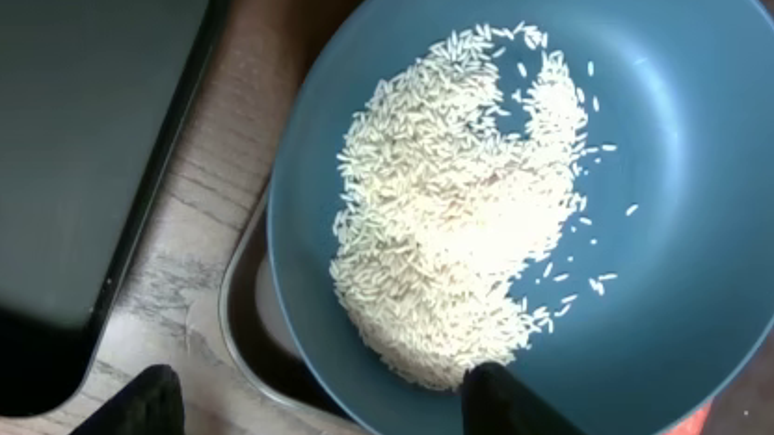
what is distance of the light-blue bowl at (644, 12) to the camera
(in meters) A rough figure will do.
From the lens, the light-blue bowl at (644, 12) is about 0.22m away.
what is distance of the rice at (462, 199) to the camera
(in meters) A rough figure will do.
From the lens, the rice at (462, 199) is about 0.25m away.
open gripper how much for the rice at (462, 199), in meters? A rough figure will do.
To grasp the rice at (462, 199), the gripper must open about 0.10m.
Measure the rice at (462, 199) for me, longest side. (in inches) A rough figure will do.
The maximum extent of the rice at (462, 199) is roughly 6in.
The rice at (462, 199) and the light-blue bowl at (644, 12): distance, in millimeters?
The distance of the rice at (462, 199) from the light-blue bowl at (644, 12) is about 98mm.
